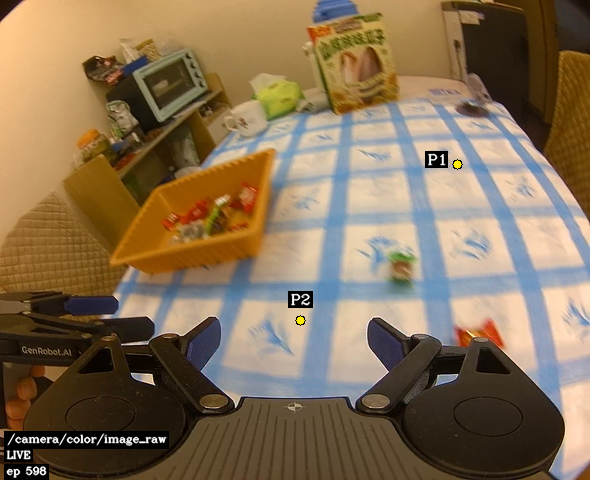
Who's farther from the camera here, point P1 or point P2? point P1
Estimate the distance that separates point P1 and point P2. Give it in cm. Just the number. 35.6
